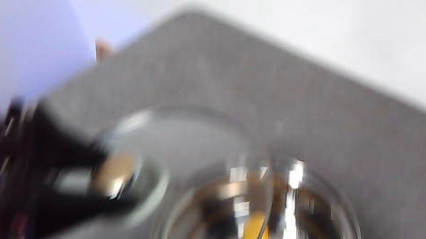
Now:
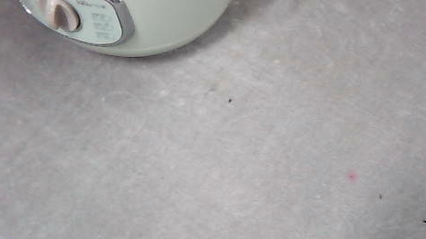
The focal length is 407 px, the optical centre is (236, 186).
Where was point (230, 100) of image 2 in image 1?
out of view
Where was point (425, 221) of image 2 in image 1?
out of view
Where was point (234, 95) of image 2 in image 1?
out of view
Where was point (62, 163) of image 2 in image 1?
out of view
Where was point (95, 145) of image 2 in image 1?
out of view
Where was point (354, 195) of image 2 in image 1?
out of view
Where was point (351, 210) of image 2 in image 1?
out of view
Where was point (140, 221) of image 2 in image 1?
out of view
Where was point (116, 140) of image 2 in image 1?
out of view
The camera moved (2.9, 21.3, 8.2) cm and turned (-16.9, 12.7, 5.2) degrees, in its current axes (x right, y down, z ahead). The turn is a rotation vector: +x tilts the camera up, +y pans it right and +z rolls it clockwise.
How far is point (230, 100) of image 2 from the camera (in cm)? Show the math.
Match in image 1: out of view, so can't triangulate
Estimated depth ≈ 45.9 cm
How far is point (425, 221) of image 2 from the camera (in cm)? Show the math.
Match in image 1: out of view, so can't triangulate
Estimated depth ≈ 43.4 cm
